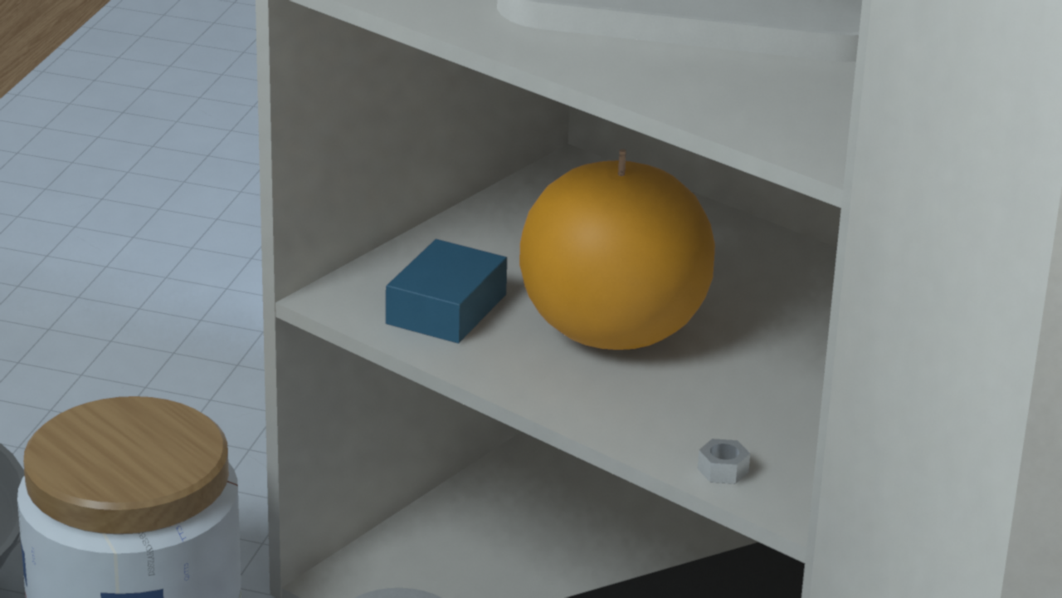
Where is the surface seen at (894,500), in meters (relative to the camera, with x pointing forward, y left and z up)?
(0.739, -0.103, -0.057)

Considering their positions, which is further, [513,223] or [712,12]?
[513,223]

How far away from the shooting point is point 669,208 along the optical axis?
38.76 inches

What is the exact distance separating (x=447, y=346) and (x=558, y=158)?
0.555ft

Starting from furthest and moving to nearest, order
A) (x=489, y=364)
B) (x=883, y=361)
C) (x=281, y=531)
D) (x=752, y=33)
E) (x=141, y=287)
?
(x=141, y=287), (x=281, y=531), (x=489, y=364), (x=752, y=33), (x=883, y=361)

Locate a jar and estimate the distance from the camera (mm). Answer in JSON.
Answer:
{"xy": [129, 504], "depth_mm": 1009}

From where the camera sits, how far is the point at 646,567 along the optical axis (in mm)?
1131

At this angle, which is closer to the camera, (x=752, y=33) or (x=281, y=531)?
(x=752, y=33)

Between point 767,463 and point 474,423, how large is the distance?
26.0 cm

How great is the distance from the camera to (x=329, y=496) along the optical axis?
111.6 centimetres

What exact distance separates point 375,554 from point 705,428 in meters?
0.219

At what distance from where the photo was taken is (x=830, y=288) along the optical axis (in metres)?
1.064

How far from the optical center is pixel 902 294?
28.86 inches

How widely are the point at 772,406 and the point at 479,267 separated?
133 mm

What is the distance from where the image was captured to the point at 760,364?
101.1 centimetres

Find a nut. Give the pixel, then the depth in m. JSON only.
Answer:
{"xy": [723, 461], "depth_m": 0.936}

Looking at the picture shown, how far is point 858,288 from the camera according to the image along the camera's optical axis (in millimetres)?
814

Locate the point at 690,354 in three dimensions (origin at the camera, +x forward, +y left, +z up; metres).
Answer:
(1.016, -0.062, -0.021)

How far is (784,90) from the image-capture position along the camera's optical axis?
899 millimetres
